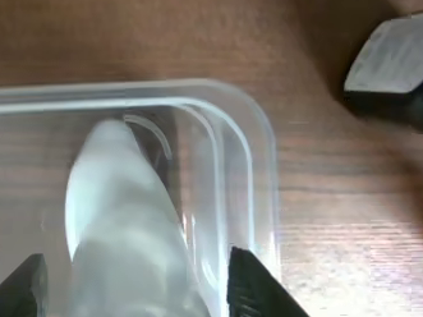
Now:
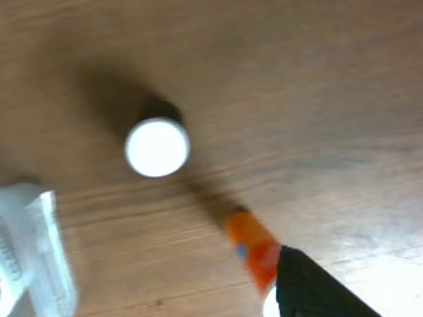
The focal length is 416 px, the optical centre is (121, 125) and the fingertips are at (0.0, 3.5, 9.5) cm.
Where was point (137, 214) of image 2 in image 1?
[311, 189]
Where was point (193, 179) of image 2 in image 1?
[408, 154]
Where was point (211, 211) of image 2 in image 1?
out of view
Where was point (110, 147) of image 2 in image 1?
[303, 77]
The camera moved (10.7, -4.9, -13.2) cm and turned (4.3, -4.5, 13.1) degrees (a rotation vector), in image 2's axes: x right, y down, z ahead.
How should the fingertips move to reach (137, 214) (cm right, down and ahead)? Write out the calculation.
Same point in image 1: (311, 189)
Lens distortion: small
Corrected for the turn = (311, 189) rotated by (-4.3, 4.5, -13.1) degrees = (368, 173)
Shift in x = 368 − 137 = 231 px
Pixels from centre = 368 − 121 = 247 px
Depth = (focal length × move right − pixels from centre × move ahead) ÷ shift = (416 × 10.7 − 247 × (-13.2)) ÷ 231 = (4451.2 − (-3260.4)) ÷ 231 = 7711.6 ÷ 231 = 33.4 cm
Right of the camera = (x − centre x) × depth ÷ focal length = (137 − 121) × 33.4 ÷ 416 = 1.3 cm
Down from the camera = (y − centre y) × depth ÷ focal length = (214 − 125) × 33.4 ÷ 416 = 7.1 cm
Offset = (right, down, depth) − fingertips = (1.3, 7.1, 33.4) − (0.0, 3.5, 9.5) = (1.3, 3.6, 23.9) cm
Between the fingers? no
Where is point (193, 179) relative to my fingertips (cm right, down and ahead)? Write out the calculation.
Same point in image 1: (408, 154)
Lens distortion: small
Corrected for the turn = (408, 154) rotated by (-4.3, 4.5, -13.1) degrees = (462, 114)
Shift in x = 462 − 193 = 269 px
Pixels from centre = 462 − 121 = 341 px
Depth = (focal length × move right − pixels from centre × move ahead) ÷ shift = (416 × 10.7 − 341 × (-13.2)) ÷ 269 = (4451.2 − (-4501.2)) ÷ 269 = 8952.4 ÷ 269 = 33.3 cm
Right of the camera = (x − centre x) × depth ÷ focal length = (193 − 121) × 33.3 ÷ 416 = 5.8 cm
Down from the camera = (y − centre y) × depth ÷ focal length = (179 − 125) × 33.3 ÷ 416 = 4.3 cm
Offset = (right, down, depth) − fingertips = (5.8, 4.3, 33.3) − (0.0, 3.5, 9.5) = (5.8, 0.8, 23.8) cm
Between the fingers? no
